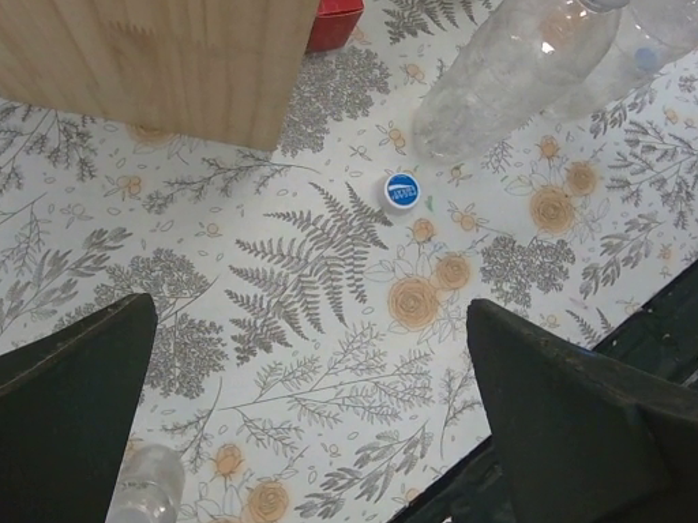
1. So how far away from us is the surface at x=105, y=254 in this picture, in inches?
Approx. 14.3 in.
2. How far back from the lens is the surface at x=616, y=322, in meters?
Approx. 0.451 m.
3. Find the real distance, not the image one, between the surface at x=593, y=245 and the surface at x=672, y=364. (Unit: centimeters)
Approx. 11.7 cm.
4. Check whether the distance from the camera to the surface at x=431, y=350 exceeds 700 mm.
Nope.
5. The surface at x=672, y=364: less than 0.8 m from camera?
Yep.
